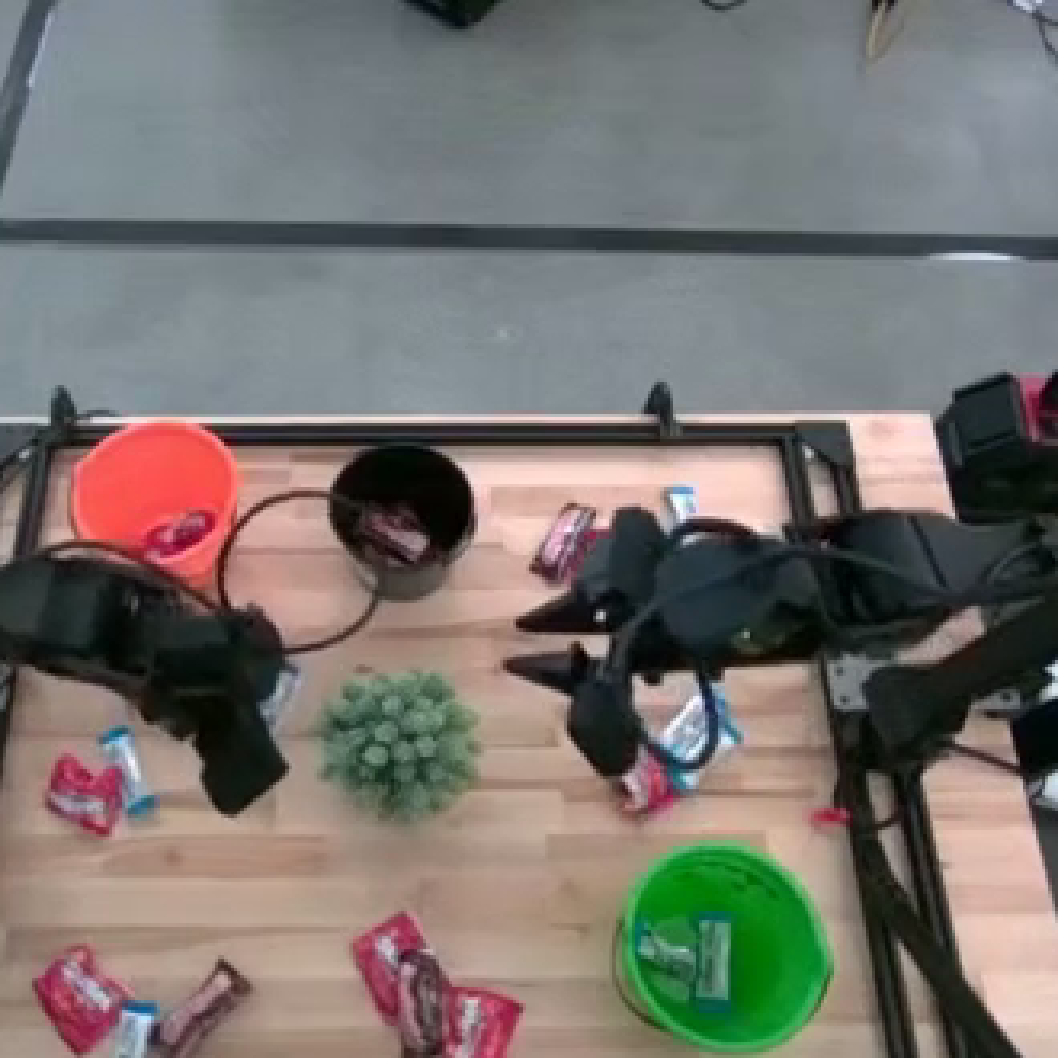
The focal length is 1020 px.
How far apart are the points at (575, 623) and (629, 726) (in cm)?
11.1
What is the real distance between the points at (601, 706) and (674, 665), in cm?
6.5
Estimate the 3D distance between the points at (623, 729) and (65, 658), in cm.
34.7
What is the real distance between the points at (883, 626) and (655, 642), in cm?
12.8
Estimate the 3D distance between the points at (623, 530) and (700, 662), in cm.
9.5
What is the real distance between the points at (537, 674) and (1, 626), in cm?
34.8
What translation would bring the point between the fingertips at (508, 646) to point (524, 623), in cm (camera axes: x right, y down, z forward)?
1.2, -1.6, 0.3
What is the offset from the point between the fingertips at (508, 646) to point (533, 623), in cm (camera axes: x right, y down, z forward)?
1.8, -1.6, 0.1
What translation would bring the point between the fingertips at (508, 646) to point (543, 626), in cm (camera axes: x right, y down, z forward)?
2.5, -1.3, 0.2
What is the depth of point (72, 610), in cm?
64.7
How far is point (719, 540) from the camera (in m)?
0.549
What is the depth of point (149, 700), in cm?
72.7
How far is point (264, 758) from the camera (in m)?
0.752
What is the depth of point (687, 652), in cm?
62.7
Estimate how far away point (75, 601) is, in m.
0.650
